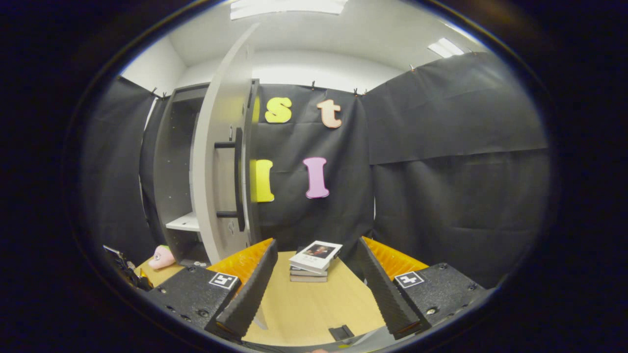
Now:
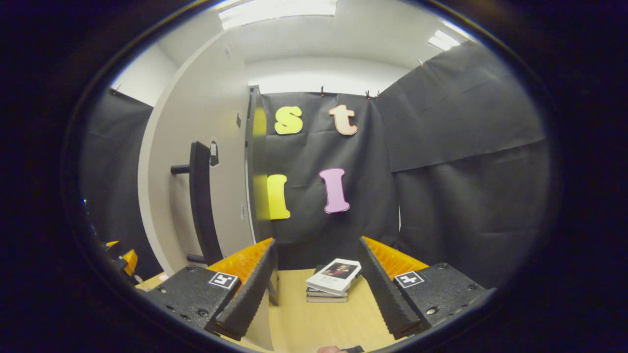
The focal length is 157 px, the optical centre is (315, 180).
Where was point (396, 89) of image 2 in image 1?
[383, 90]
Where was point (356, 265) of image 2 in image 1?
[334, 247]
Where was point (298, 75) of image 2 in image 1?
[291, 68]
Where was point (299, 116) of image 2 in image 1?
[289, 107]
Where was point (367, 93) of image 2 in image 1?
[355, 90]
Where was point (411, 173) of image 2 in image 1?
[388, 167]
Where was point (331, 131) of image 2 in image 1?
[317, 123]
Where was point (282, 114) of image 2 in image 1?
[273, 104]
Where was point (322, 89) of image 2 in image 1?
[313, 83]
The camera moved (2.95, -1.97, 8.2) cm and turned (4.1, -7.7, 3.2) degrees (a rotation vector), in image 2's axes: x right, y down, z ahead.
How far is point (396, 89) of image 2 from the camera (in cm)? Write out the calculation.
Match in image 1: (383, 90)
Lens distortion: too large to triangulate
Estimated depth ≈ 80.0 cm
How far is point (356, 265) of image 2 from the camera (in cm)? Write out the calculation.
Match in image 1: (334, 247)
Lens distortion: too large to triangulate
Estimated depth ≈ 65.4 cm
